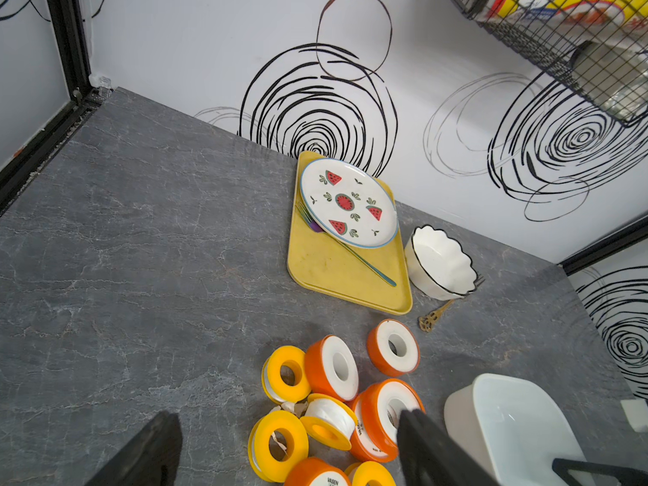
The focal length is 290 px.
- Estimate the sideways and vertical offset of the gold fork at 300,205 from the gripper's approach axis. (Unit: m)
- 0.023 m right; 0.059 m down
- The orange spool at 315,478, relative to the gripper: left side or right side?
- right
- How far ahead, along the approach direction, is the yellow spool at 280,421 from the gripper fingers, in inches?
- 5.2 in
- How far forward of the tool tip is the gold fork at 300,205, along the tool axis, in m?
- 0.421 m
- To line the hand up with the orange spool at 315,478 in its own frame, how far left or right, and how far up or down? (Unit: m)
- 0.025 m right; 0.198 m down
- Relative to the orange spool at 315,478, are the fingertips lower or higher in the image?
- higher
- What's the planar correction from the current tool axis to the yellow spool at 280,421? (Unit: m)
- 0.007 m left; 0.187 m down
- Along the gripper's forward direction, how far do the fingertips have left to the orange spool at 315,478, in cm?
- 8.7 cm
